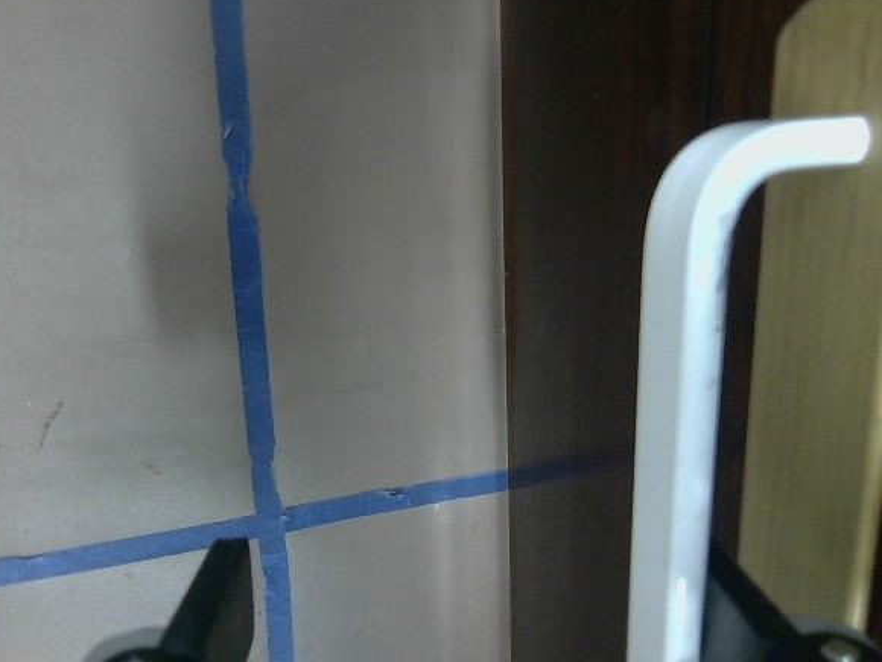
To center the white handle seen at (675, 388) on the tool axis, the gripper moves 1.5 inches right and 1.8 inches up.
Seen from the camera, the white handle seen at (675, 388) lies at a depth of 5.0 inches.
